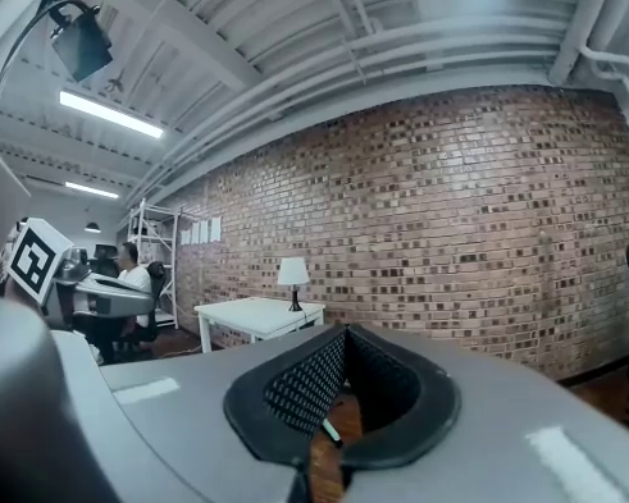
If I'm looking through this camera, how far away is the spot at (525, 197)?
[1] 51.8 cm
[2] 75.8 cm
[3] 35.4 cm
2

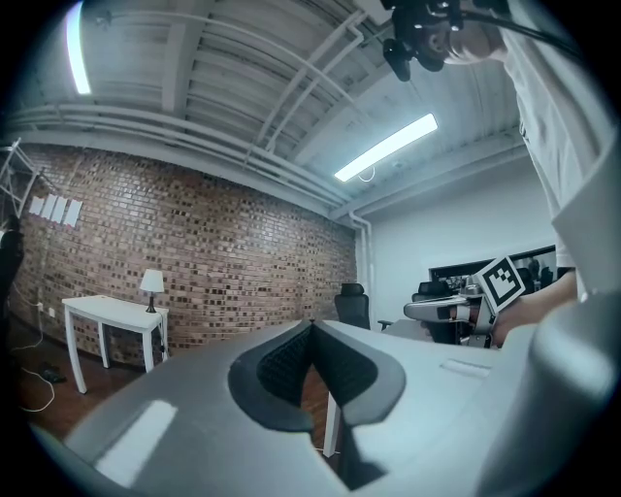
If I'm looking through this camera, how far away is the spot at (285, 178)?
[1] 206.1 cm
[2] 114.9 cm
[3] 64.0 cm
[4] 369.8 cm
1

